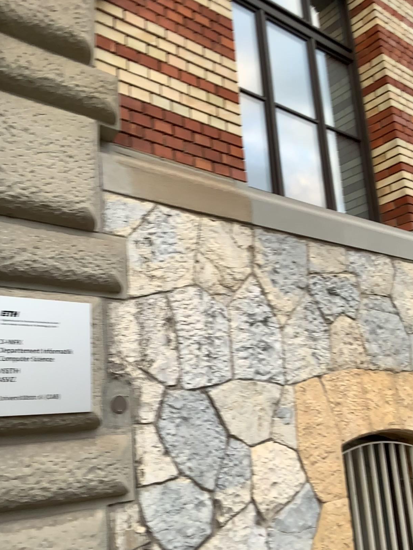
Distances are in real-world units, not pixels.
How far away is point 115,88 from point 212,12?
1.22 meters

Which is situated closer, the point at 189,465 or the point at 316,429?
the point at 189,465

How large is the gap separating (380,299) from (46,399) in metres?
2.37

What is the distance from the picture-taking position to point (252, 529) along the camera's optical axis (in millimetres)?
2385

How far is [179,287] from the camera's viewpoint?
96.7 inches

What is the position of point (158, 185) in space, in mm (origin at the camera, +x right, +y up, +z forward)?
(-222, 417, 2518)

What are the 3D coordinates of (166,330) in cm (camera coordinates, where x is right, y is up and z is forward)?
(-18, -24, 235)

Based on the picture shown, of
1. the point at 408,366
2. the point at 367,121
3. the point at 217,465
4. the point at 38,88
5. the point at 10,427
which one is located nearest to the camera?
the point at 10,427

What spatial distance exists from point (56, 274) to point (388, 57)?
12.6 feet

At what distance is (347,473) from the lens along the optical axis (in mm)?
2995

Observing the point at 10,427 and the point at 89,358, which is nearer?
the point at 10,427

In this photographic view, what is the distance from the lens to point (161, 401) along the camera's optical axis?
2.25 m

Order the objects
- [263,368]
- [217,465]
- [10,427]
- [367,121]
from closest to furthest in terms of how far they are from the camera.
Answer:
[10,427] < [217,465] < [263,368] < [367,121]

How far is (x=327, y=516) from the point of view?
2.69 meters

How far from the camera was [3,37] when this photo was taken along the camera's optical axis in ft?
6.97

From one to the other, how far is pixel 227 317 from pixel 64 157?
105 cm

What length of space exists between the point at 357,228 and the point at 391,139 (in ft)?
4.22

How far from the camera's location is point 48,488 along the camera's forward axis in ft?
5.86

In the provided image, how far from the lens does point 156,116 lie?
278 cm

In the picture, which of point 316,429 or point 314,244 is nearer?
point 316,429

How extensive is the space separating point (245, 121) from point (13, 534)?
2596 mm

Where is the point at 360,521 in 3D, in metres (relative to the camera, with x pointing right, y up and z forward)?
(0.84, -1.35, 2.96)

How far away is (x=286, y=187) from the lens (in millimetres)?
3979
